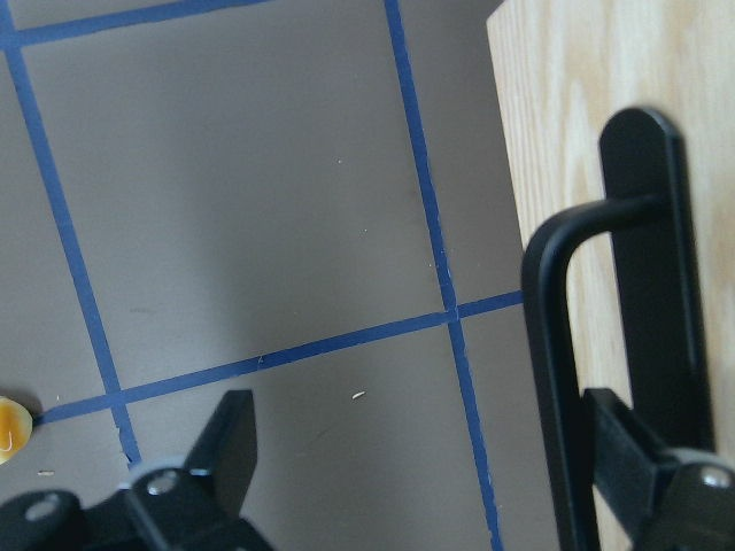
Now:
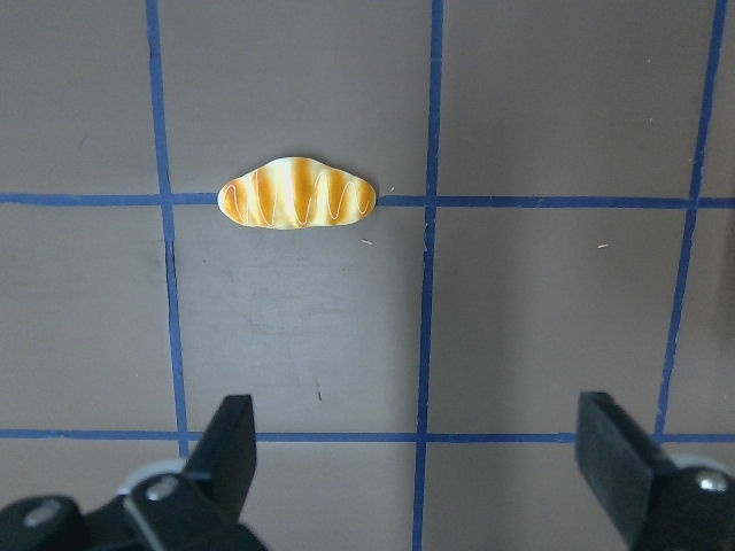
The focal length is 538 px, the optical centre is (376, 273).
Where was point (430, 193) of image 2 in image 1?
[111, 389]
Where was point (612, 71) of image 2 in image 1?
[298, 185]
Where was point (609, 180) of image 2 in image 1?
[339, 314]
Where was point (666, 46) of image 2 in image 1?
[355, 140]
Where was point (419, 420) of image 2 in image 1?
out of view
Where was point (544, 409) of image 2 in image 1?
out of view
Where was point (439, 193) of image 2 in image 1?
[124, 386]
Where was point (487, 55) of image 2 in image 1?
[130, 203]
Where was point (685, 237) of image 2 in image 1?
[456, 356]
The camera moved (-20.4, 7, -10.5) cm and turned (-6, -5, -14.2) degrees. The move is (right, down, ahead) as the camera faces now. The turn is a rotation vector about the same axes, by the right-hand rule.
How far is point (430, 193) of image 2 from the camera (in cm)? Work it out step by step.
Same point in image 1: (111, 389)
Lens distortion: small
With the camera's turn undone = (111, 389) rotated by (6, 5, 14.2) degrees = (157, 269)
Shift in x = 157 - 430 = -273 px
Pixels from centre = 157 - 376 = -219 px
Depth = (focal length * move right - pixels from centre * move ahead) / shift = (538 * (-20.4) - (-219) * (-10.5)) / (-273) = (-10975.2 - 2299.5) / (-273) = -13274.7 / (-273) = 48.6 cm
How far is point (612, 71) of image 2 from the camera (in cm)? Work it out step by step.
Same point in image 1: (298, 185)
Lens distortion: small
With the camera's turn undone = (298, 185) rotated by (6, 5, 14.2) degrees = (375, 116)
Shift in x = 375 - 612 = -237 px
Pixels from centre = 375 - 376 = -1 px
Depth = (focal length * move right - pixels from centre * move ahead) / shift = (538 * (-20.4) - (-1) * (-10.5)) / (-237) = (-10975.2 - 10.5) / (-237) = -10985.7 / (-237) = 46.4 cm
